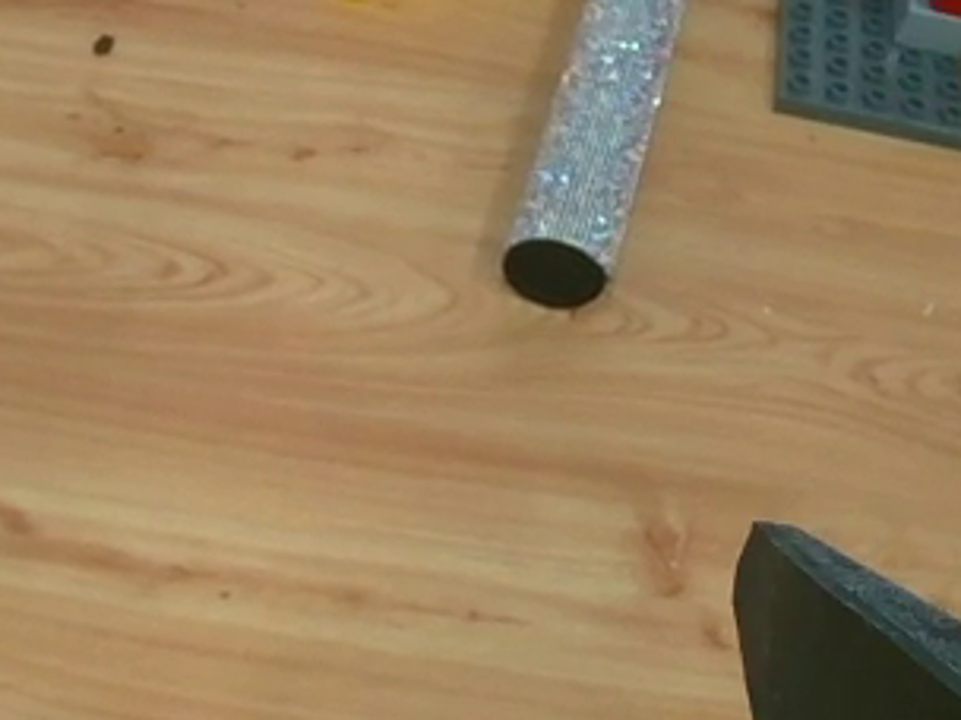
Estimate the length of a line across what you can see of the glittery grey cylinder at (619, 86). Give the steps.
Real span ≈ 3.9 cm
Opposite edges: (563, 70), (660, 99)
Apparent span = √((660 − 563)² + (99 − 70)²) = 101 px
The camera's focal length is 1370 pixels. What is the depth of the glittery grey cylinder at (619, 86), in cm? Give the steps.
Depth = focal length × real span ÷ apparent span = 1370 × 3.9 ÷ 101 = 52.9 cm
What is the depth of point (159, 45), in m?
0.57
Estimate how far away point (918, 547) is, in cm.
45.8
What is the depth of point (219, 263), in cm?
50.5
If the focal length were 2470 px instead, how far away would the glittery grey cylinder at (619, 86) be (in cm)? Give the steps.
Depth = focal length × real span ÷ apparent span = 2470 × 3.9 ÷ 101 = 95.4 cm
